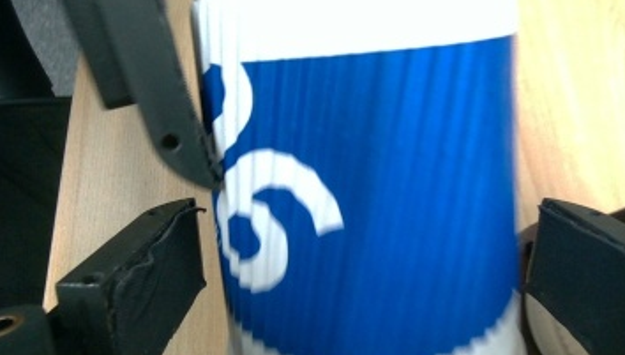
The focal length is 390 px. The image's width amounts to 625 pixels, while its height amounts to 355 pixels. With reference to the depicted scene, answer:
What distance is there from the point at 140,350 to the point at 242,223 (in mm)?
27

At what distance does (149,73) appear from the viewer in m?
0.063

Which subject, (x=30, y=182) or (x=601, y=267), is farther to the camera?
(x=30, y=182)

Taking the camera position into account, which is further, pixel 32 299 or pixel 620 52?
pixel 620 52

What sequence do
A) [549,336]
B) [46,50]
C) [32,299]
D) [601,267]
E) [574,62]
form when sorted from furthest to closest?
[46,50]
[574,62]
[32,299]
[549,336]
[601,267]

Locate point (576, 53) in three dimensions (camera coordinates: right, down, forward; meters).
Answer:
(0.182, -0.085, 0.256)

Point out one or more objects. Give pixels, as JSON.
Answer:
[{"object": "cup", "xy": [373, 198]}]

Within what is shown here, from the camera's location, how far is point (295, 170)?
64mm

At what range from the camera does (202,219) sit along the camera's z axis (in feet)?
0.652

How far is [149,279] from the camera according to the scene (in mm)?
68

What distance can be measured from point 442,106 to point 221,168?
4.0 centimetres

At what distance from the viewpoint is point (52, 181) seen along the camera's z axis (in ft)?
0.825

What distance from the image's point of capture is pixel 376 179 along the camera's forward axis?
6.1 centimetres

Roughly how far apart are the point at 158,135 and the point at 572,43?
296mm

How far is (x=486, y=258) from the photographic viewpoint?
0.220 ft

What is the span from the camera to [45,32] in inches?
35.96

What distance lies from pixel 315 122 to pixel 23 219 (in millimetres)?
230

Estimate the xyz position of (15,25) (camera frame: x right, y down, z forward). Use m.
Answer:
(-0.266, -0.136, 0.360)
